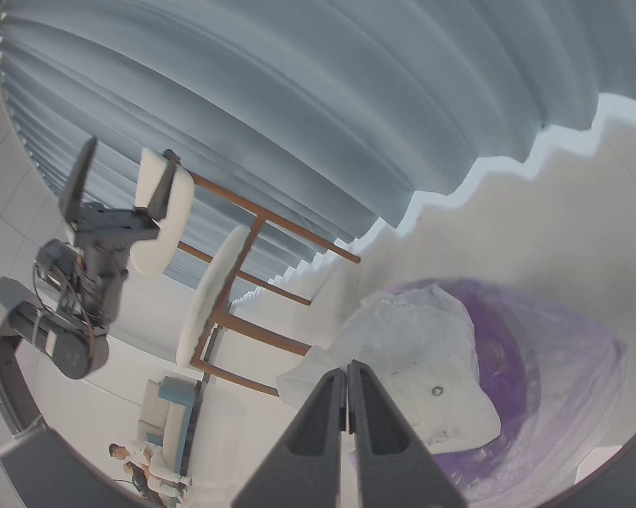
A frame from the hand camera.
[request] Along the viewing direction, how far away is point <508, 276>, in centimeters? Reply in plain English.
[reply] The camera is 32.2 cm from point <508, 276>.
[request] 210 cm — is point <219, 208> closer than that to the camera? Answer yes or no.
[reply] Yes.
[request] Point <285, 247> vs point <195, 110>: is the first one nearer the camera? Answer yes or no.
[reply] No.
